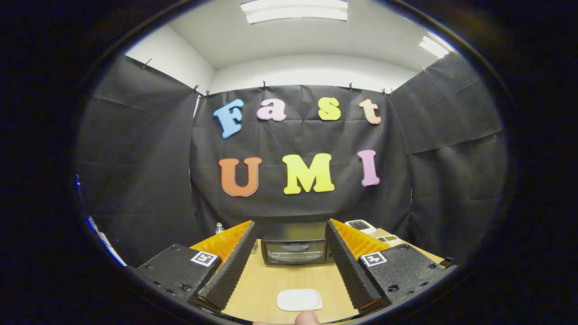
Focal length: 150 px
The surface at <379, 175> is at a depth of 102cm.
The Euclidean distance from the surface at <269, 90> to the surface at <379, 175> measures 125cm.
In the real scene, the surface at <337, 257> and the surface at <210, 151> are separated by 116cm, point to point.
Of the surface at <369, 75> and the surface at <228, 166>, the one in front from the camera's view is the surface at <228, 166>.
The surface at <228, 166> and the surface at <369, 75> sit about 212cm from each other.
